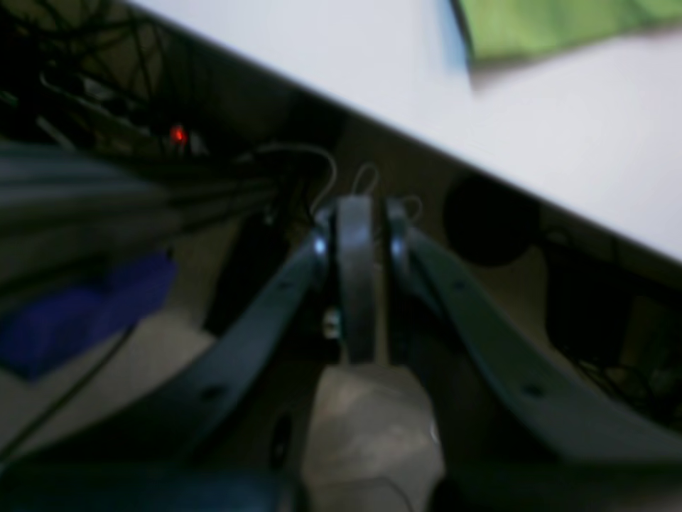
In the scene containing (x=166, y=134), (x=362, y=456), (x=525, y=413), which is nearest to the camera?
(x=525, y=413)

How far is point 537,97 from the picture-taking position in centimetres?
14.1

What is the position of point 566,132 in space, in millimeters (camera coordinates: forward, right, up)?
(143, 87, 48)

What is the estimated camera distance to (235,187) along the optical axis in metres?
0.444

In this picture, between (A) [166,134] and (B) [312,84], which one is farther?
(A) [166,134]

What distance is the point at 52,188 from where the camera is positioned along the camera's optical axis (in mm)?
196

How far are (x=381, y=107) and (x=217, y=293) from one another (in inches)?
31.99

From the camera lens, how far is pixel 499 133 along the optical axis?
0.144 meters

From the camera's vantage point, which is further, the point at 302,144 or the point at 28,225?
the point at 302,144

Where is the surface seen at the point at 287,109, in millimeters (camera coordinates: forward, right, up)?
(786, -104, 291)

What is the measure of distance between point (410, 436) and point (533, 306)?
1.529 feet

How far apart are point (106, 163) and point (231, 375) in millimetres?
256

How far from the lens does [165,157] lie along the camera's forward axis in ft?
1.161

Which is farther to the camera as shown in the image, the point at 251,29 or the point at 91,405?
the point at 91,405

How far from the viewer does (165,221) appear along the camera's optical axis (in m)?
0.305

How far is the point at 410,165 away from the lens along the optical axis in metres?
0.813

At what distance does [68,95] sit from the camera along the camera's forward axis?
28.34 inches

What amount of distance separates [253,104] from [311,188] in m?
0.195

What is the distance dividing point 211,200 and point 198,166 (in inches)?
1.34

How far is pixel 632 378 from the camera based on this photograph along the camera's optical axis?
2.847ft

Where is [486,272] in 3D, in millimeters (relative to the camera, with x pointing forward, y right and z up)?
(873, 337, -39)

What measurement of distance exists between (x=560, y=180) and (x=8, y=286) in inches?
9.49

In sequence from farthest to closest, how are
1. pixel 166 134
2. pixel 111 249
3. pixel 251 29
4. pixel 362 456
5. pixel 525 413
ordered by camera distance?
pixel 362 456 > pixel 166 134 > pixel 111 249 > pixel 251 29 > pixel 525 413
